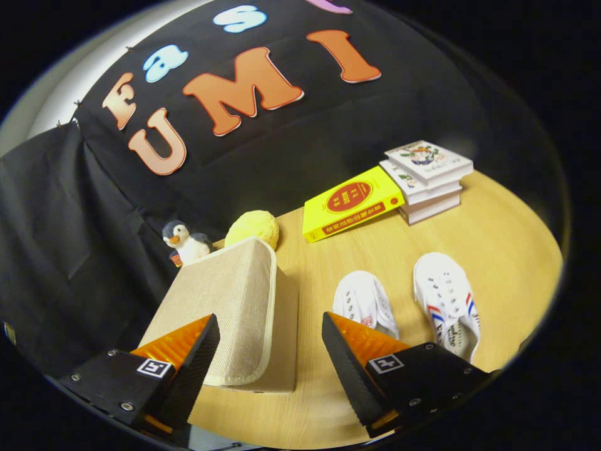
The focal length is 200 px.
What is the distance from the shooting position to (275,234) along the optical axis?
54.9 cm

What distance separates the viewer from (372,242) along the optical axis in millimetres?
432

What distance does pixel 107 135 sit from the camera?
617mm

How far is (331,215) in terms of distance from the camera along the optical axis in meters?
0.504

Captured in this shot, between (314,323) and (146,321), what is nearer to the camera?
(314,323)

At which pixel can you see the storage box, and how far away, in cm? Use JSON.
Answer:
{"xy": [230, 307], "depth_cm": 21.3}

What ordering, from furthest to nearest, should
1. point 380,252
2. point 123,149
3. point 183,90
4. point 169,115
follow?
1. point 123,149
2. point 169,115
3. point 183,90
4. point 380,252

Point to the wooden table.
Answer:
(487, 250)

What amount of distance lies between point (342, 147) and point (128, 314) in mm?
1311

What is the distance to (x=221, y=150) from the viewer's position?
27.96 inches

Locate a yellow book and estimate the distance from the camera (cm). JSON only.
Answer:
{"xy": [349, 203], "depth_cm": 50.0}

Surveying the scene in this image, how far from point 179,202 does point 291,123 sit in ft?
2.164

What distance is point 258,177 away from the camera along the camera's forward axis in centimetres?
77.4

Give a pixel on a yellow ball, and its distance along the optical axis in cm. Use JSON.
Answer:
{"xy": [253, 228], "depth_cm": 51.5}

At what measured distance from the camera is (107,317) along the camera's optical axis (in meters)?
0.543

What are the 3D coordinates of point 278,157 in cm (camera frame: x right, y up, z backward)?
(-7.3, 29.0, -72.4)

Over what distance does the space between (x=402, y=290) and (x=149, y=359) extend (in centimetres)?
34.5

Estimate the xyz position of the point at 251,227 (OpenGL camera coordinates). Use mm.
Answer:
(-124, -6, -516)

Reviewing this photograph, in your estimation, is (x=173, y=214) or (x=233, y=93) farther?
(x=173, y=214)

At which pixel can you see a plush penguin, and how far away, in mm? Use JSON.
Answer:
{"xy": [184, 242], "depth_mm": 619}

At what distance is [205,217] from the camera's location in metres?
0.910

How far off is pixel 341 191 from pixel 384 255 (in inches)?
10.19
